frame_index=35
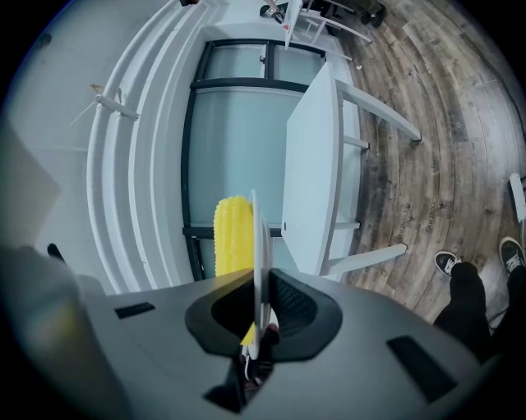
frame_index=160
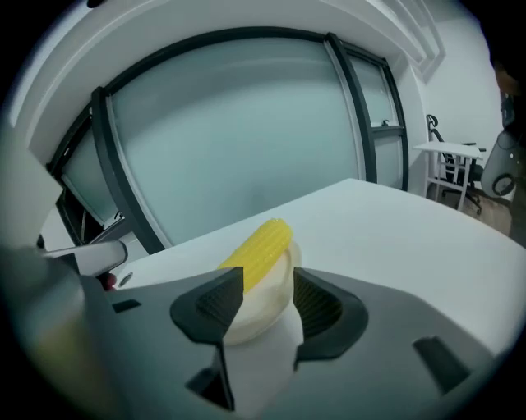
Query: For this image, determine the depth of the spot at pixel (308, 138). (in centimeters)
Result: 66.0 cm or so.
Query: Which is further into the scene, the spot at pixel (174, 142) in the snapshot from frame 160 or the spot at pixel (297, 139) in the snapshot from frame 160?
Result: The spot at pixel (297, 139) in the snapshot from frame 160 is further away.
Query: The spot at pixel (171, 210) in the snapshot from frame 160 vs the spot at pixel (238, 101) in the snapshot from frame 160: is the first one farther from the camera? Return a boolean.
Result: True
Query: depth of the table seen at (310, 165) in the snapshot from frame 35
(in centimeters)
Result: 47.7 cm or so.
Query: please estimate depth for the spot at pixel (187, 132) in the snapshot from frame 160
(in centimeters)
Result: It's roughly 49.9 cm from the lens.
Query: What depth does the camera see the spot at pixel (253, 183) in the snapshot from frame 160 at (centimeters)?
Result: 66.8 cm.
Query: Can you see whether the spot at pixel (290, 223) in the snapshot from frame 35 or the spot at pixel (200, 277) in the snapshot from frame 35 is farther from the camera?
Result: The spot at pixel (200, 277) in the snapshot from frame 35, I'd say.
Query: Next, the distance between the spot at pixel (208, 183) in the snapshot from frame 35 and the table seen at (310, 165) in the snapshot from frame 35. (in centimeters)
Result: Close to 101.9 cm.
